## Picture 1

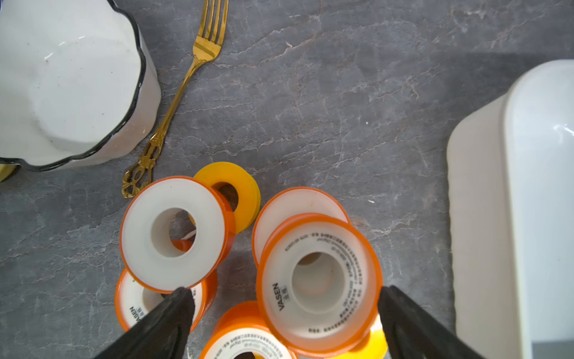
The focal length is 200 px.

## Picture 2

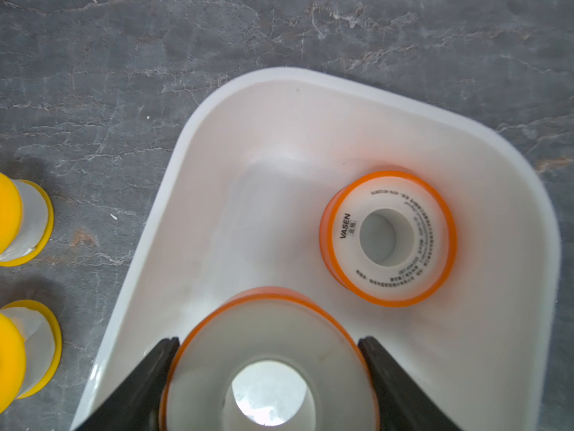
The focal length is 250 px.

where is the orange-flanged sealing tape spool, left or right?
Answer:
Right.
